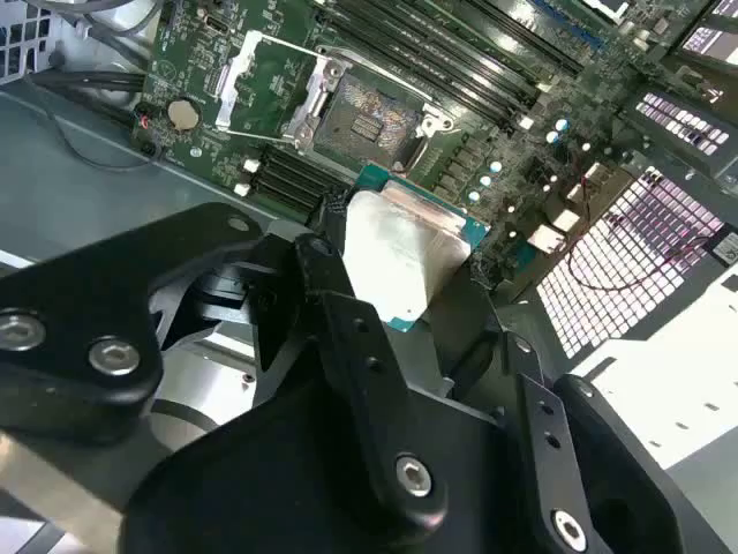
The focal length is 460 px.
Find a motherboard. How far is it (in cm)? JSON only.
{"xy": [486, 103], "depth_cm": 30.1}
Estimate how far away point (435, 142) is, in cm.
31.8
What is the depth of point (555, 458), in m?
0.08
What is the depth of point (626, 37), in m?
0.27
